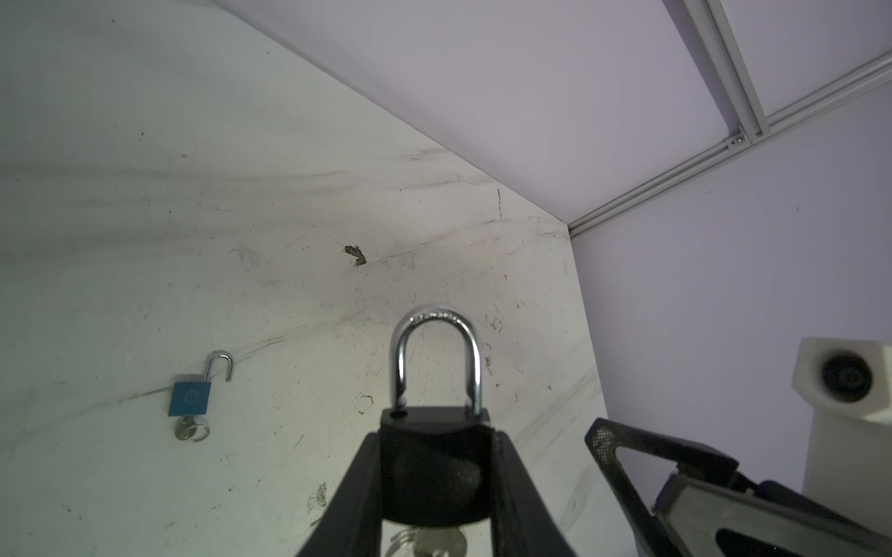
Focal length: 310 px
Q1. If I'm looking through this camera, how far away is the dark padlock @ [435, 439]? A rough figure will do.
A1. approximately 8 centimetres

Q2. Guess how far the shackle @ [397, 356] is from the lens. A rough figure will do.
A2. approximately 10 centimetres

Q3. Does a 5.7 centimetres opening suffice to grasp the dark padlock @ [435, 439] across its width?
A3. yes

